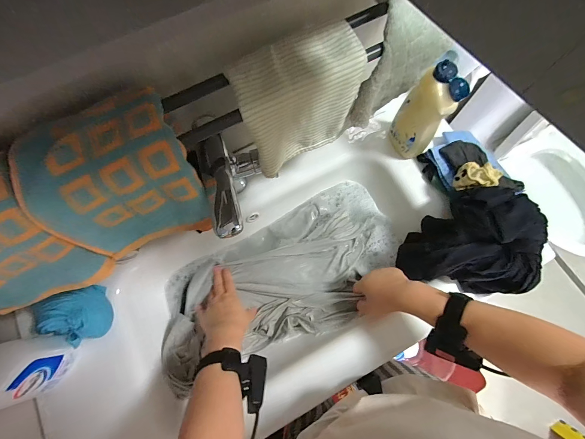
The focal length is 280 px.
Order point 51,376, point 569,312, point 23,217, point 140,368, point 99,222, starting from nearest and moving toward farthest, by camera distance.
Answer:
point 23,217 → point 99,222 → point 51,376 → point 140,368 → point 569,312

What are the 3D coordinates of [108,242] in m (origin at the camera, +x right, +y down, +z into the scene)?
(-0.236, 0.030, 0.363)

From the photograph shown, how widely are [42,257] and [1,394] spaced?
202 mm

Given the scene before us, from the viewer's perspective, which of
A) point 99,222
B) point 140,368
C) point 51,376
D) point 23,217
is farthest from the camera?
point 140,368

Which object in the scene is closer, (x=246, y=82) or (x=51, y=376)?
(x=246, y=82)

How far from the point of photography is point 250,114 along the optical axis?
32.2cm

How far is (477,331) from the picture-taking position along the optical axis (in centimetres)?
33.9

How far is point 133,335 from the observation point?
1.686 feet

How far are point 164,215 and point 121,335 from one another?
0.949 ft

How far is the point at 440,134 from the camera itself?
56.9 cm

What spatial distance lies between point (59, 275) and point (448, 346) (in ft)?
1.697

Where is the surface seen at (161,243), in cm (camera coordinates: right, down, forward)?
(-26.9, 4.9, 58.4)

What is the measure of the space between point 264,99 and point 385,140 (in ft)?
1.143

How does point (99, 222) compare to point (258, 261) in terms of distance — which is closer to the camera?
point (99, 222)

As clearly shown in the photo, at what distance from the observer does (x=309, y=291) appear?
0.563 meters

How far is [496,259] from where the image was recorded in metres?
0.436

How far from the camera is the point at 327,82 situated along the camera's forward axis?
335 mm

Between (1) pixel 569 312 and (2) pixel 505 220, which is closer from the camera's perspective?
(2) pixel 505 220

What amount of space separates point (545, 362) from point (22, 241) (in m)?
0.546

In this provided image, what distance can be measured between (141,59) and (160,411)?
0.542 metres

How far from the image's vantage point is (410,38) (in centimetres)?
33.8

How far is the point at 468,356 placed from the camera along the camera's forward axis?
37.2 cm

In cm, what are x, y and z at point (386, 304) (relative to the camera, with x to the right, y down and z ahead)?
(14.6, 13.2, 44.0)
